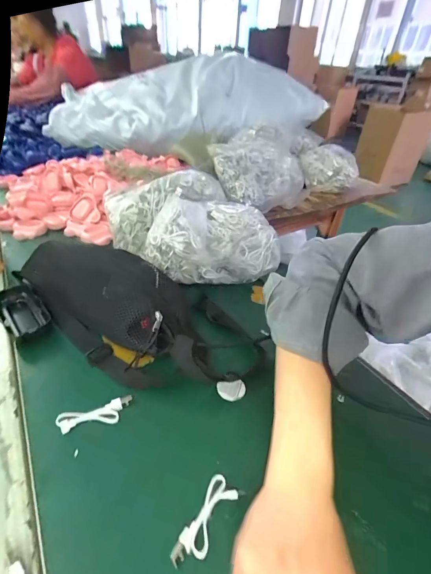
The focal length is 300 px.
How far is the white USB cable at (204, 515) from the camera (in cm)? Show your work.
Opposite edges: (225, 478), (175, 568)
True size ≈ 8.7 cm
Size in pixels = √((225 − 175)² + (568 − 478)²) = 103 px
Distance = focal length × true size ÷ size in pixels = 300 × 8.7 ÷ 103 = 25.3 cm
